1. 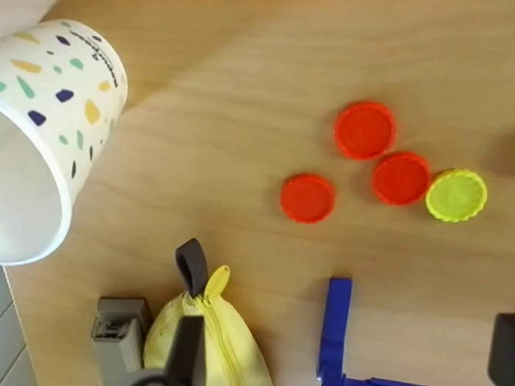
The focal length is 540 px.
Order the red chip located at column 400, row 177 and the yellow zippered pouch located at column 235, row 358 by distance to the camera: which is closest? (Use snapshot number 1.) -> the red chip
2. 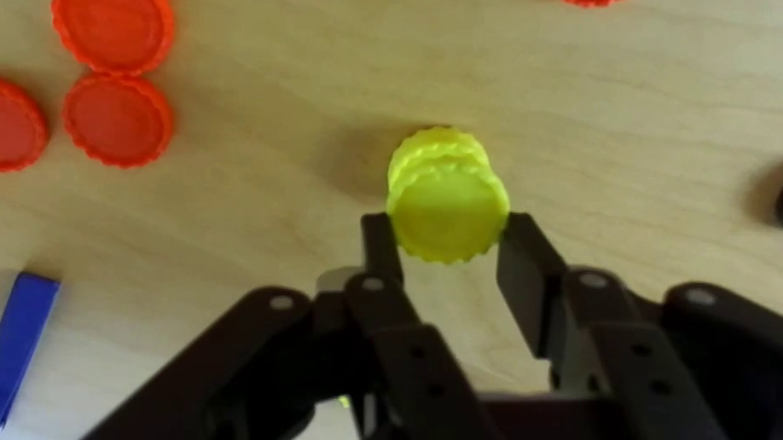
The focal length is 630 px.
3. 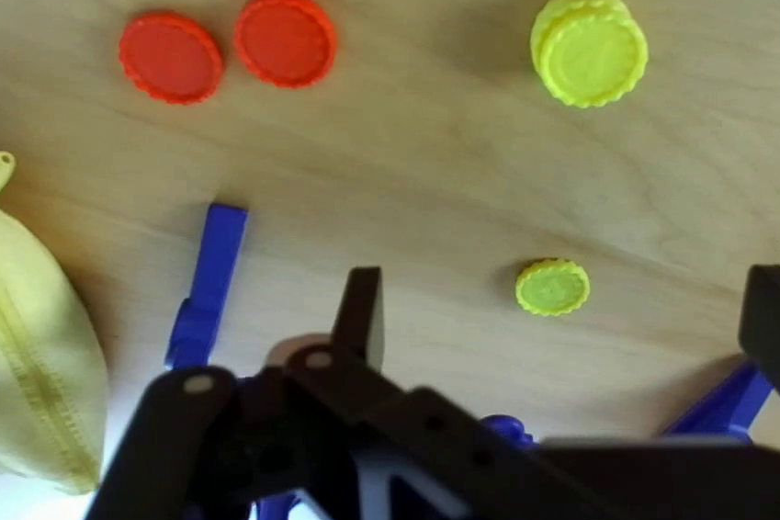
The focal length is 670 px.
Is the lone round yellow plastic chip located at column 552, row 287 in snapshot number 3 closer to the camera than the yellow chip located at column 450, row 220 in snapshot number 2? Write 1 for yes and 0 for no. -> 0
